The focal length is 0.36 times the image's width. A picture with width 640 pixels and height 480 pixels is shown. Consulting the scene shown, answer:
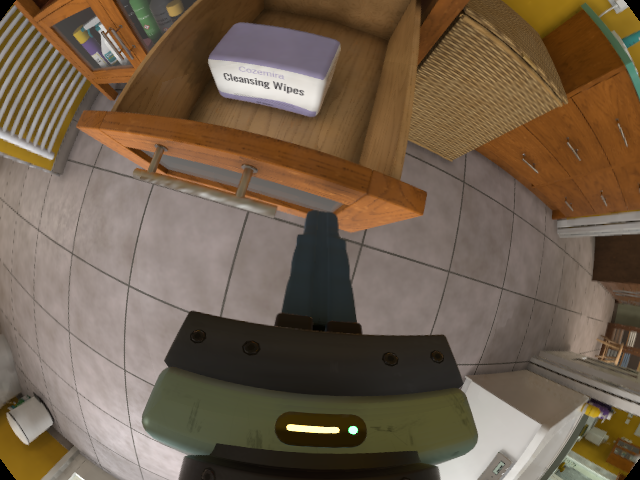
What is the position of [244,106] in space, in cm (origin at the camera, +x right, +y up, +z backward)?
(-12.5, 22.2, -33.0)

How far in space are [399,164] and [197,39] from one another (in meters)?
0.347

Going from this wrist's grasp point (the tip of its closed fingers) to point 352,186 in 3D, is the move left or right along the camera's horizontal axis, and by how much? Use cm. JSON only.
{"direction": "right", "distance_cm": 2.1}

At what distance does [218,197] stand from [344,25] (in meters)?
0.510

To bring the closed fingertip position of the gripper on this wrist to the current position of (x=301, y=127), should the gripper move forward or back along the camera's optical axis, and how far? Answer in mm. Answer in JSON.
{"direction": "forward", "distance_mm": 174}

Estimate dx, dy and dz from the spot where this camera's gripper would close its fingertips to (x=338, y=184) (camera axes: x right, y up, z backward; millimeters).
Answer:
(12, 25, 12)

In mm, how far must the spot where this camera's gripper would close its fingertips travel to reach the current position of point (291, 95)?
230

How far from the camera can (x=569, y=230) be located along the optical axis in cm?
89.8

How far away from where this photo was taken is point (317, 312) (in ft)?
0.269

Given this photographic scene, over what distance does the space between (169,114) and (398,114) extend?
31.4 cm

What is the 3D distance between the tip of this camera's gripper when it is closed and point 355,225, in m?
0.131

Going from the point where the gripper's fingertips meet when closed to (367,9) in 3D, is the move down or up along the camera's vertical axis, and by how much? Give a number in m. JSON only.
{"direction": "up", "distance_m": 0.458}

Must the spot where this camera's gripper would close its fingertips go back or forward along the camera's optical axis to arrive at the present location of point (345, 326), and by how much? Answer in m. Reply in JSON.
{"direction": "back", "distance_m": 0.093}

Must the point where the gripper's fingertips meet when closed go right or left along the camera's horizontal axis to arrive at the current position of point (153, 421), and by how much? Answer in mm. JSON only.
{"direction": "left", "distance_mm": 36}

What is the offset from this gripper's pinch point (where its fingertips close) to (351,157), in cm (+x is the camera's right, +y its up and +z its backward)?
(4.9, 11.7, -18.4)

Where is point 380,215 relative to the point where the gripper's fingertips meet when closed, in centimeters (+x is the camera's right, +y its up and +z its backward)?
(5.3, 0.9, -3.6)

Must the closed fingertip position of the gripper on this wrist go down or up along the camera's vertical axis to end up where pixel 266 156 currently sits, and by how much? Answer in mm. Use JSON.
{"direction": "up", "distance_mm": 44}

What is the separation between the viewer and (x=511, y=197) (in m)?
0.924

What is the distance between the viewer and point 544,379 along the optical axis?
2.434 ft

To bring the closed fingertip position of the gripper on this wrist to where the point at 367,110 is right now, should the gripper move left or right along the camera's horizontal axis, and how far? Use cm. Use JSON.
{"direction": "right", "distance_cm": 8.2}
